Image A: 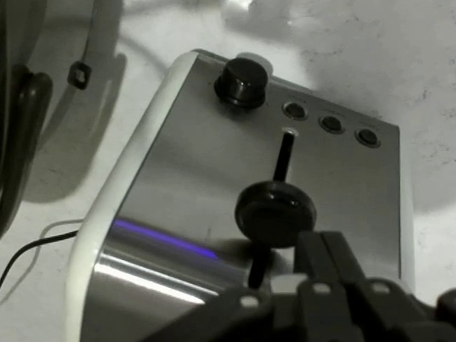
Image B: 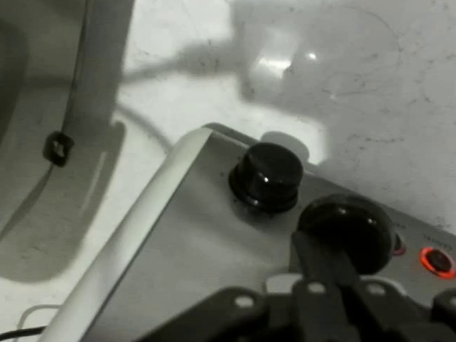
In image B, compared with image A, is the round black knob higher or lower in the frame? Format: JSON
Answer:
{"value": "lower"}
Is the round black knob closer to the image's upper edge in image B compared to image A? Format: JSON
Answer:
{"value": "no"}
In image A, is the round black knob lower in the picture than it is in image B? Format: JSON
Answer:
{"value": "no"}
